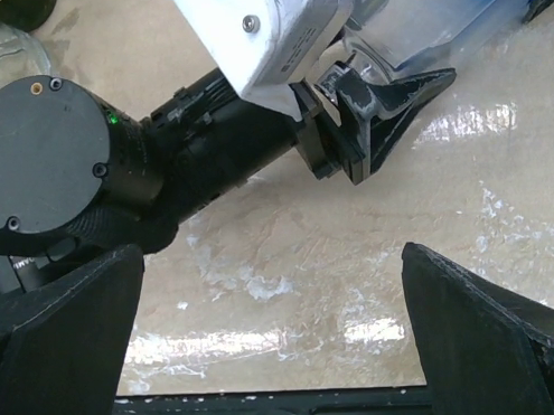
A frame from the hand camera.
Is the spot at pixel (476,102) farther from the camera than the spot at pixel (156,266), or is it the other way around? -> spot at pixel (156,266)
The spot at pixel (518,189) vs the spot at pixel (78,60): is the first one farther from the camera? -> no
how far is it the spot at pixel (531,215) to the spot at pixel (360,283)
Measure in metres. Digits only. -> 0.125
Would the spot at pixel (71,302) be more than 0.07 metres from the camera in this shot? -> yes
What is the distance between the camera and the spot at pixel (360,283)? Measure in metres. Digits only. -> 0.360
